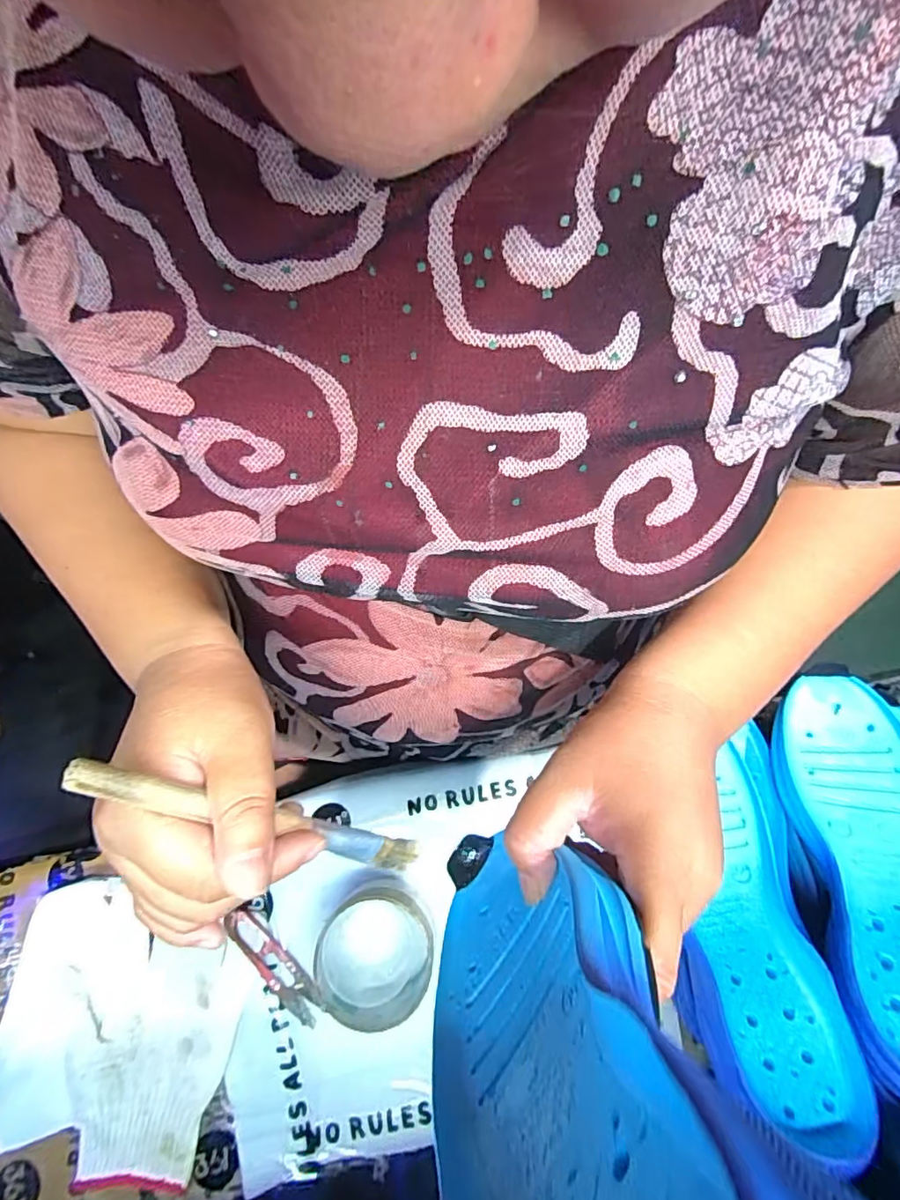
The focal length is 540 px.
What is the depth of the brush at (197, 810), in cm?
21.6
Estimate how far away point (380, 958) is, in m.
0.374
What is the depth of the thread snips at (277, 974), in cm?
41.5
